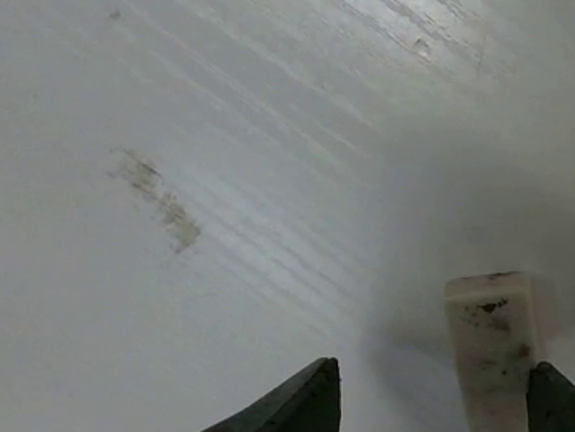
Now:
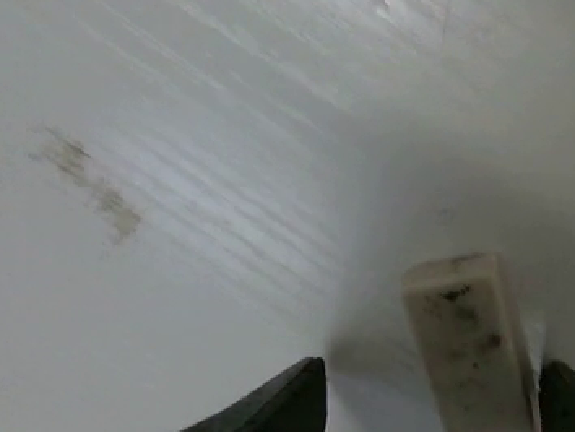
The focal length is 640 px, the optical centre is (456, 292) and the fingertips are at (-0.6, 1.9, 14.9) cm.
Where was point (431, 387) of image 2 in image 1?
[461, 390]
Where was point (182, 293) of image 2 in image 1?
[232, 298]
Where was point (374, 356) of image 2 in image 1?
[406, 359]
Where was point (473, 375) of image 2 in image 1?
[501, 382]
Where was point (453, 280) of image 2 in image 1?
[491, 293]
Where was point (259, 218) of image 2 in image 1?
[304, 232]
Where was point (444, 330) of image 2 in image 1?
[479, 338]
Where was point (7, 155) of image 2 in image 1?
[87, 172]
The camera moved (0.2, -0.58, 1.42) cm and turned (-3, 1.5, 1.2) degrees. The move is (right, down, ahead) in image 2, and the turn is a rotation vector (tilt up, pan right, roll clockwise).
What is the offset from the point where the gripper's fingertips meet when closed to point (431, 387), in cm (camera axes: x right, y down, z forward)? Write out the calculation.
Match in image 1: (461, 390)
Lens distortion: small
With the camera's turn undone = (461, 390) rotated by (3, -1.5, -1.2) degrees = (446, 356)
Shift in y = 356 - 387 = -31 px
Pixels from centre = 356 - 292 = 64 px
Depth = (focal length × move down - pixels from centre × move ahead) / shift = (640 × (-0.58) - 64 × 1.42) / (-31) = (-371.2 - 90.88) / (-31) = -462.08 / (-31) = 14.9 cm
Right of the camera = (x - centre x) × depth / focal length = (431 - 456) × 14.9 / 640 = -0.6 cm
Down from the camera = (y - centre y) × depth / focal length = (387 - 292) × 14.9 / 640 = 2.2 cm
From the fingertips = (right, down, depth) - fingertips = (-0.6, 2.2, 14.9) - (-0.6, 1.9, 14.9) = (0.0, 0.3, 0.0) cm
Between the fingers? yes
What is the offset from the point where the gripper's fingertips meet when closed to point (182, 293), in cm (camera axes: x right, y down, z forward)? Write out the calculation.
Match in image 1: (232, 298)
Lens distortion: small
With the camera's turn undone = (232, 298) rotated by (3, -1.5, -1.2) degrees = (213, 269)
Shift in x = 213 - 182 = 31 px
Pixels from centre = 213 - 456 = -243 px
Depth = (focal length × move right - pixels from centre × move ahead) / shift = (640 × 0.2 - (-243) × 1.42) / 31 = (128 - (-345.06)) / 31 = 473.06 / 31 = 15.3 cm
Right of the camera = (x - centre x) × depth / focal length = (182 - 456) × 15.3 / 640 = -6.6 cm
Down from the camera = (y - centre y) × depth / focal length = (293 - 292) × 15.3 / 640 = 0.0 cm
From the fingertips = (right, down, depth) - fingertips = (-6.6, 0.0, 15.3) - (-0.6, 1.9, 14.9) = (-6.0, -1.9, 0.4) cm
Between the fingers? no
